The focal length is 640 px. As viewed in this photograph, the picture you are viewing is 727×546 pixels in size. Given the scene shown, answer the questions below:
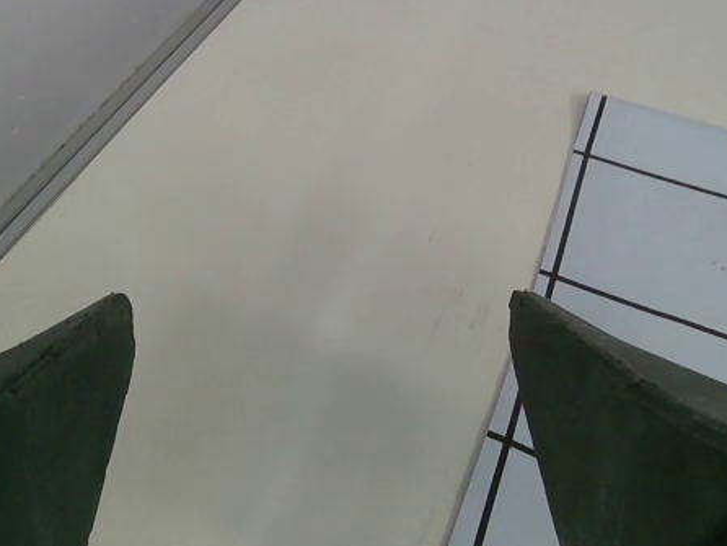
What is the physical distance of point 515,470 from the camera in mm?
247

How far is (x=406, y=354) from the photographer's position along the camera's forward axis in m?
0.272

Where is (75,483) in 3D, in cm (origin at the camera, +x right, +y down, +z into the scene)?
(-5.3, 3.8, 11.5)

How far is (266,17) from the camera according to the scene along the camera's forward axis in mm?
399

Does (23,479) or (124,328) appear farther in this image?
(124,328)

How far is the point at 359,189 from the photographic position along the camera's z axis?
321 mm

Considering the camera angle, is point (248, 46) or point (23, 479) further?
point (248, 46)

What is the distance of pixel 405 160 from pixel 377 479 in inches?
6.46

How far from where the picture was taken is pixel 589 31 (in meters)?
0.398

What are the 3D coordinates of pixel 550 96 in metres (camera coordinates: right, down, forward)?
(0.107, -0.101, 0.363)

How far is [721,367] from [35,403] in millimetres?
267

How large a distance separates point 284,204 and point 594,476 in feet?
0.754

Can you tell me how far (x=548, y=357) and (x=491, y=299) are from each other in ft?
0.528

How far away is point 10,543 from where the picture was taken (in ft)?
0.303

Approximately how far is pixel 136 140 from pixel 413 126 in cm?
15.2

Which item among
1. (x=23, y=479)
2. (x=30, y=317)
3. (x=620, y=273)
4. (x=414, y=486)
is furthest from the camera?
(x=620, y=273)

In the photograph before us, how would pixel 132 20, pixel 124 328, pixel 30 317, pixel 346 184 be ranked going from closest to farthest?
pixel 124 328 < pixel 30 317 < pixel 346 184 < pixel 132 20

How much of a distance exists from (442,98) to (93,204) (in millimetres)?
199

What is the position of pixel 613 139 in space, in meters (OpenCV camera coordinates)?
(0.135, -0.073, 0.345)

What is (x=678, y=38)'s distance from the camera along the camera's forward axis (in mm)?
397

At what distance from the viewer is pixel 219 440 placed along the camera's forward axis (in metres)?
0.249

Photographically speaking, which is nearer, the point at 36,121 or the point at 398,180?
the point at 398,180

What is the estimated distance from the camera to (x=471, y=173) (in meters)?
0.329
